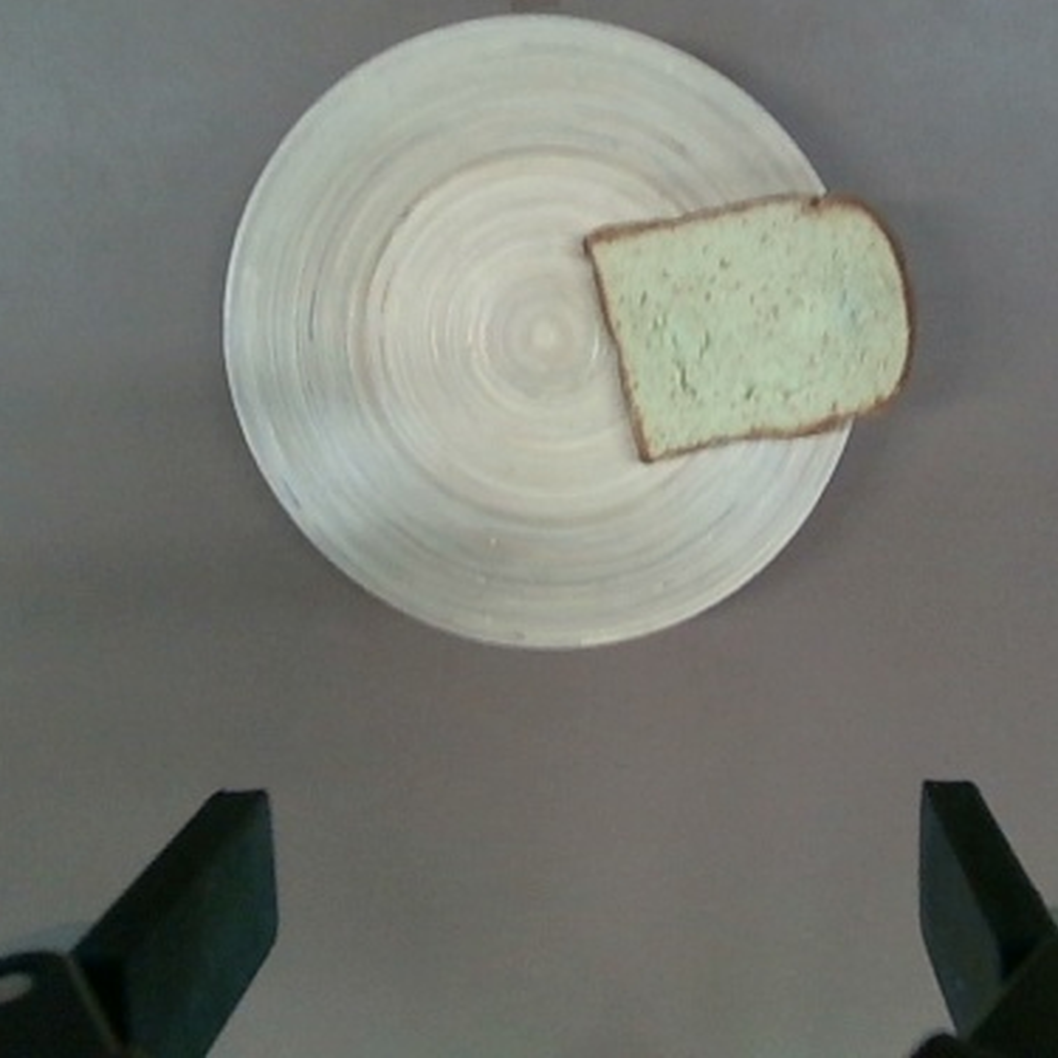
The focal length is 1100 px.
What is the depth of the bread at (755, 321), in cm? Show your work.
Real size ≈ 13.9 cm
Opposite edges: (615, 347), (906, 294)
Apparent size = √((906 - 615)² + (347 - 294)²) = 296 px
Distance from the camera = focal length × real size / apparent size = 1100 × 13.9 / 296 = 51.7 cm
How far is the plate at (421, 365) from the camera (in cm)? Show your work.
Real size ≈ 30.1 cm
Opposite edges: (497, 18), (563, 646)
Apparent size = √((563 - 497)² + (646 - 18)²) = 631 px
Distance from the camera = focal length × real size / apparent size = 1100 × 30.1 / 631 = 52.5 cm
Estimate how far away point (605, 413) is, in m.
0.552
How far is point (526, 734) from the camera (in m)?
0.600
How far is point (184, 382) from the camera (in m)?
0.564
